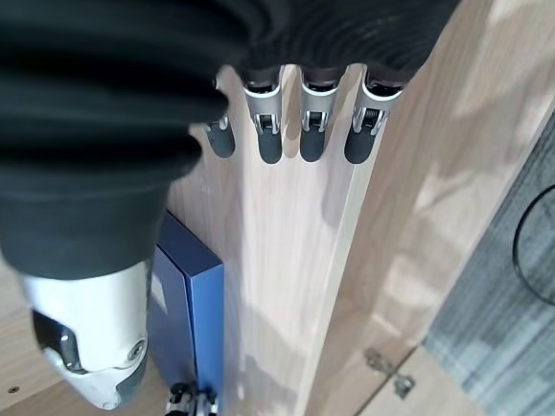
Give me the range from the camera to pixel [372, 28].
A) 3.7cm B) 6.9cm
B
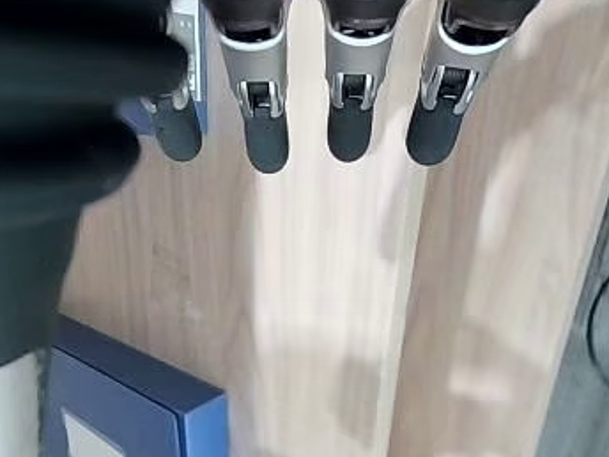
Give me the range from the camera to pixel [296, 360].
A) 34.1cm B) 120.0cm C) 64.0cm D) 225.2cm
A
